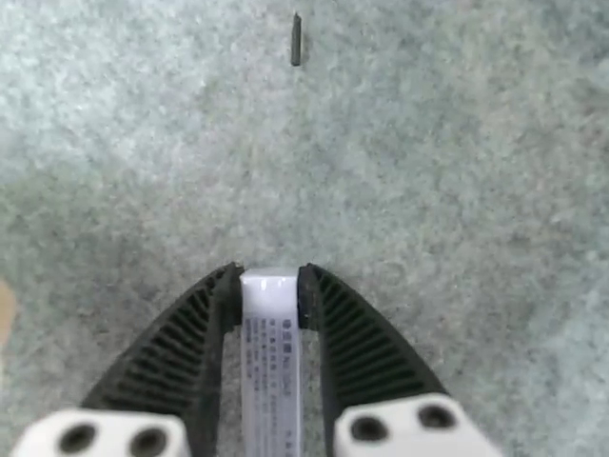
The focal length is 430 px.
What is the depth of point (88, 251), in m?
0.122
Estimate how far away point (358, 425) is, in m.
0.075
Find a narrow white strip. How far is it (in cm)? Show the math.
Position in the image: (271, 362)
Edges: (241, 362), (300, 362)
Span in the image = 300 - 241 = 59 px
True span: about 1.6 cm
Distance from the camera = focal length * true span / span in the image = 430 * 1.6 / 59 = 11.7 cm
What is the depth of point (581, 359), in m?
0.122
